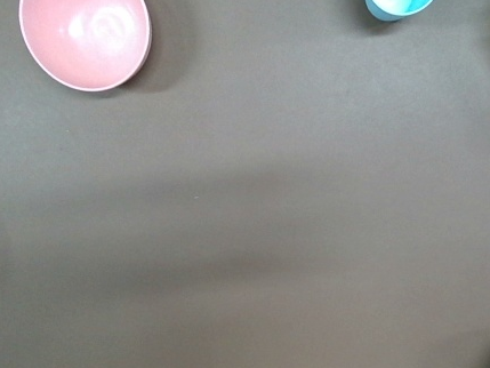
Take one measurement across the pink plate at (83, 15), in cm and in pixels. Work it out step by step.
Actual span ~ 13.5 cm
Edge pixels: (21, 26), (150, 26)
Span in the image = 150 - 21 = 129 px
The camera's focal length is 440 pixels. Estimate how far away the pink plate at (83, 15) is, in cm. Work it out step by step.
Depth = focal length * actual span / span in the image = 440 * 13.5 / 129 = 46.0 cm
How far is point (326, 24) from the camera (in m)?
0.512
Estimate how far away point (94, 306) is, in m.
0.603
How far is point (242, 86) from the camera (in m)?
0.530
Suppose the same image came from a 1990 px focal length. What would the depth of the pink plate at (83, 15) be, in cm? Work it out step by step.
Depth = focal length * actual span / span in the image = 1990 * 13.5 / 129 = 208.3 cm
